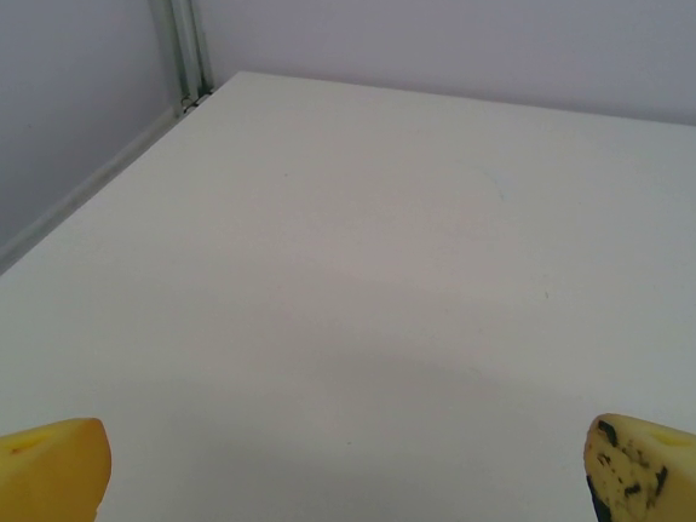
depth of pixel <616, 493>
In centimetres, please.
8.3 cm

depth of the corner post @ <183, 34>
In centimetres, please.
47.8 cm

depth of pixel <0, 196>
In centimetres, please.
32.5 cm

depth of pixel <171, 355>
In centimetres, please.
21.8 cm

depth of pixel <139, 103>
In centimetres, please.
44.8 cm

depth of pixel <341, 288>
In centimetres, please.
25.1 cm

